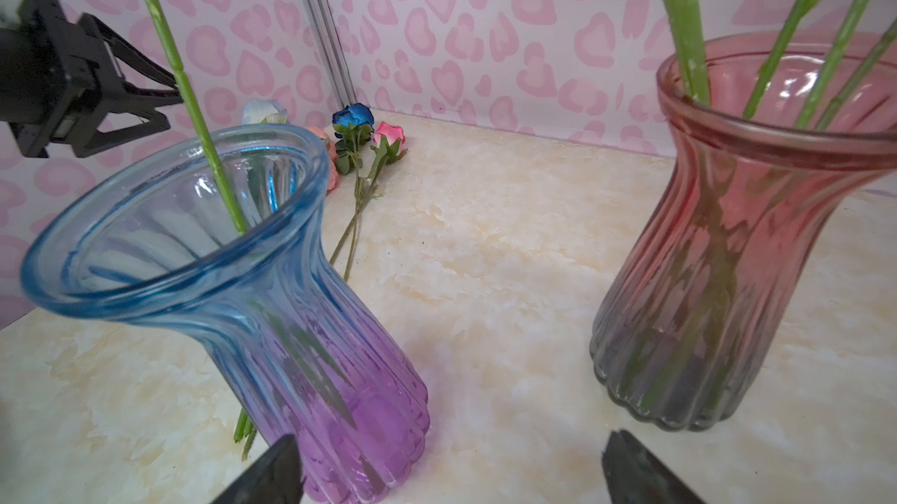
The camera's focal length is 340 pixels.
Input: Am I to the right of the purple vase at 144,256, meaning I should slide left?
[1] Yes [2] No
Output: [1]
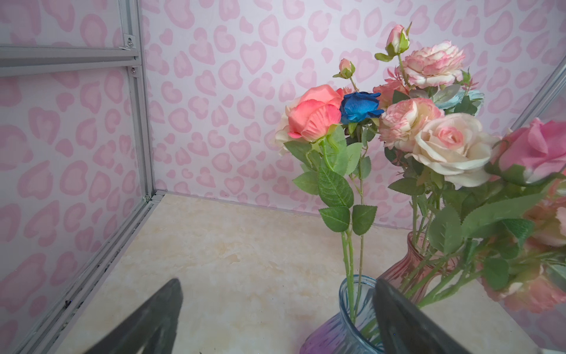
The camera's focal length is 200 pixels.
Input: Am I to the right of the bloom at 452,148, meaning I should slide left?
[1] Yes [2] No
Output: [2]
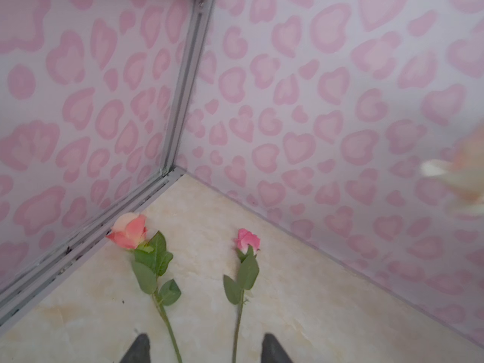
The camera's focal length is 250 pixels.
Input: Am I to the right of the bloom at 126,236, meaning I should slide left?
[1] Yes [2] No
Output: [1]
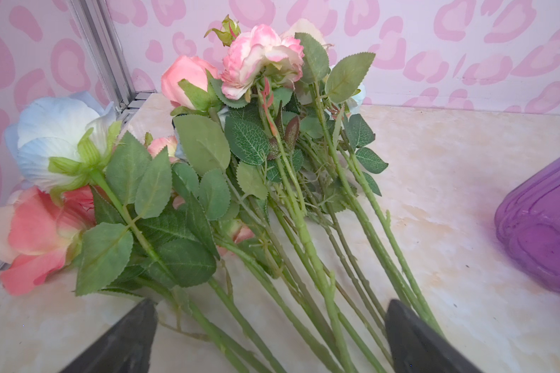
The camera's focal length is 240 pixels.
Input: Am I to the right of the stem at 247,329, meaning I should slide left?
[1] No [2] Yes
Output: [2]
